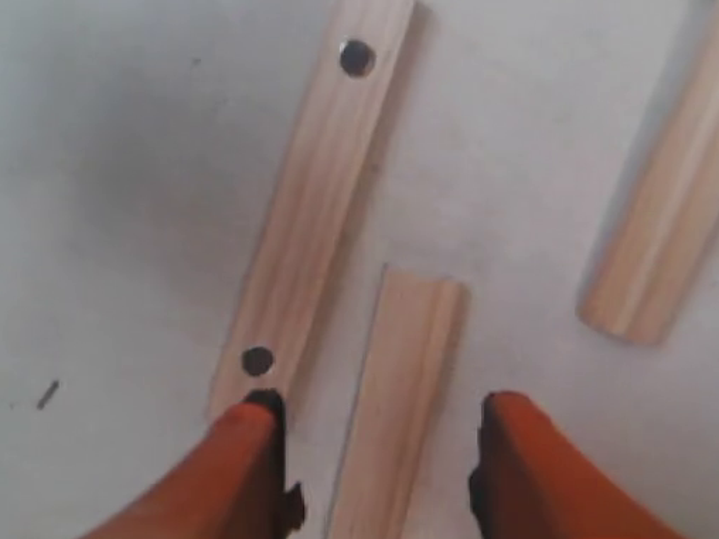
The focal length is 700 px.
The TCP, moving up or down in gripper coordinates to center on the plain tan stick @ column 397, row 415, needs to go 1 inch down.
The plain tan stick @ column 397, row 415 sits 2 inches from the gripper's fingertips.
